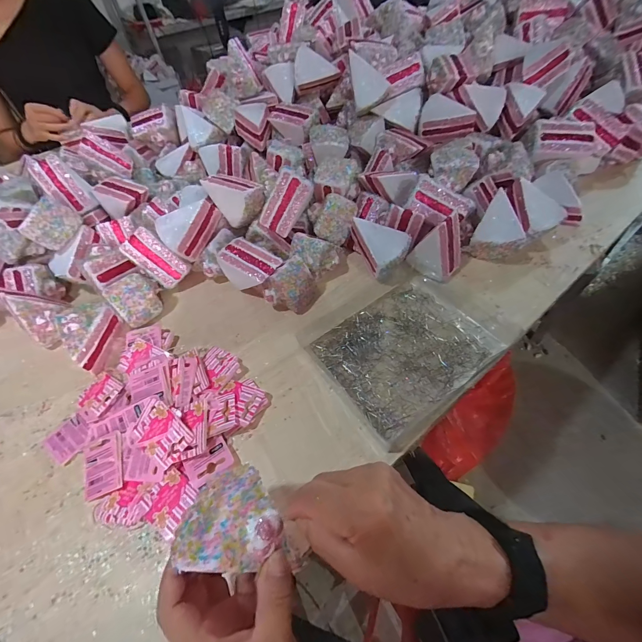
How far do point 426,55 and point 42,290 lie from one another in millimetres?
805

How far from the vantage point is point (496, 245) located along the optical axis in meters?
0.460

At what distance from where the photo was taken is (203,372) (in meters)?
0.397

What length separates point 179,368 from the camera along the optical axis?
1.301 feet

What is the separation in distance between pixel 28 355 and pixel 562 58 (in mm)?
1024

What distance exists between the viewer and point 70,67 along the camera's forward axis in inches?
40.73

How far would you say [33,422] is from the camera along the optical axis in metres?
0.398

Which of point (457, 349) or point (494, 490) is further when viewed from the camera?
point (494, 490)

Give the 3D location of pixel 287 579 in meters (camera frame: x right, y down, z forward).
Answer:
(-0.023, 0.180, 0.221)

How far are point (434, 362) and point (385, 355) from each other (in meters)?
0.059

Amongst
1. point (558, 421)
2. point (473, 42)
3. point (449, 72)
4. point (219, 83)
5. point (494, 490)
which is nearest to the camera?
point (449, 72)

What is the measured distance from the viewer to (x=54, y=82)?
102.5cm

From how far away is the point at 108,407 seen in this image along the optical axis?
1.267ft

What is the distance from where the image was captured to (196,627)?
0.673ft

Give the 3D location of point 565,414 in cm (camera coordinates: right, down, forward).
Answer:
(103.4, 39.7, 134.4)

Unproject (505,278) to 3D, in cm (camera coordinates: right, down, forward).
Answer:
(27.9, -6.4, 47.9)

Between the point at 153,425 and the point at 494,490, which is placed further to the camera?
the point at 494,490

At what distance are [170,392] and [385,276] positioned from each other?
32.7 cm

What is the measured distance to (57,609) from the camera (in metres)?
0.285

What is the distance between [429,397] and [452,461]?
77.8cm

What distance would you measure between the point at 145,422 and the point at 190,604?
0.193 m

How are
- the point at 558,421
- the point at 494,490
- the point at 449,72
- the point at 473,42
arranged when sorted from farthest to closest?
the point at 558,421, the point at 494,490, the point at 473,42, the point at 449,72
